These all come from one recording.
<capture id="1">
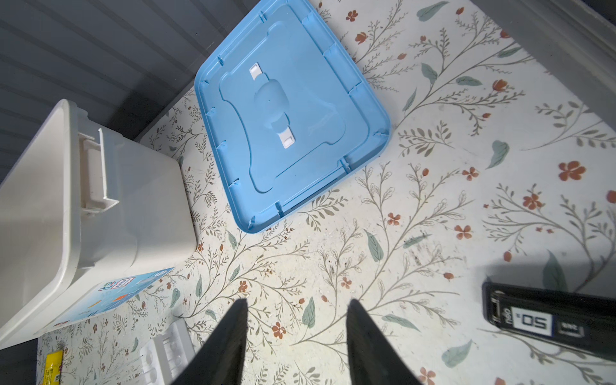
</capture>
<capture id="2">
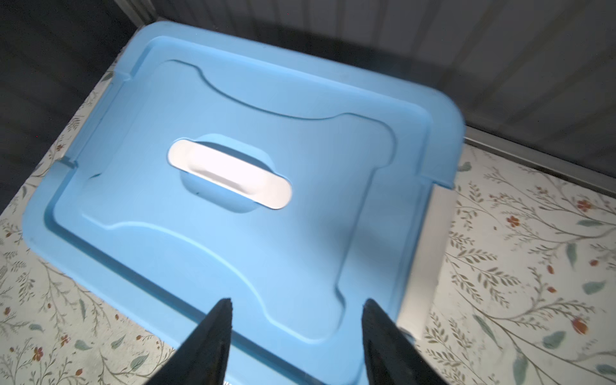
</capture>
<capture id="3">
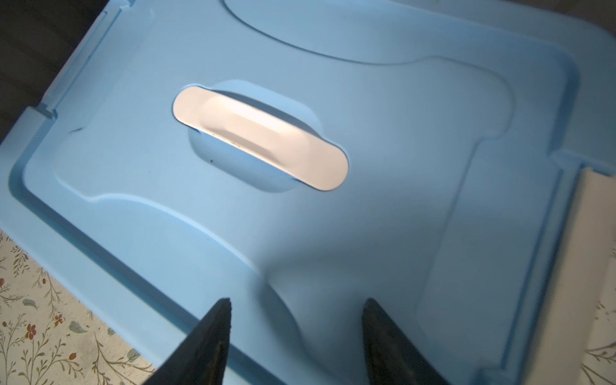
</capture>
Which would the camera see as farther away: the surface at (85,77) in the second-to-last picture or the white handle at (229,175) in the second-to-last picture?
the surface at (85,77) in the second-to-last picture
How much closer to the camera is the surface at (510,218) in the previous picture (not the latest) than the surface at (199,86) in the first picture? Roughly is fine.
12 cm
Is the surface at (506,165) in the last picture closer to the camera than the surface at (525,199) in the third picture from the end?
yes
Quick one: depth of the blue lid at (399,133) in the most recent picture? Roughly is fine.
11 cm
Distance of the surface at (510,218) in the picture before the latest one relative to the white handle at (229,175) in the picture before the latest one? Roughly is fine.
38 cm
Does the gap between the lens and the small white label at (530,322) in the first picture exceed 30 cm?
no
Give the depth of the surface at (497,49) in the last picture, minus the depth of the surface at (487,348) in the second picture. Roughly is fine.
-15 cm
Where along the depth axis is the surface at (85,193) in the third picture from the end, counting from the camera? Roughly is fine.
24 cm
